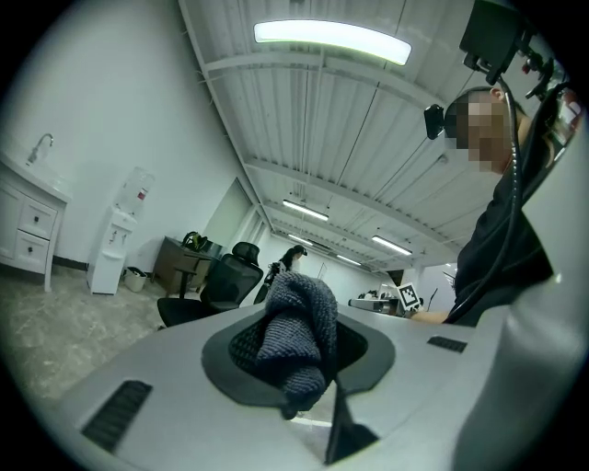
What's the depth of point <183, 260> in this frame, in feet? Leave out the unit.
Answer:
5.4
From the camera's point of view, which is nearer: point <254, 122> or the chair at <216, 285>?
Answer:
chair at <216, 285>
Who is nearer to the camera, point <195, 187> or point <227, 204>?
Answer:
point <195, 187>
Depth of point <235, 232> from the viewer, in feet? Leave out the unit.
Answer:
13.6
Estimate the distance from the camera to point <410, 253>. Use feet. Leave out the unit.
Answer:
9.8
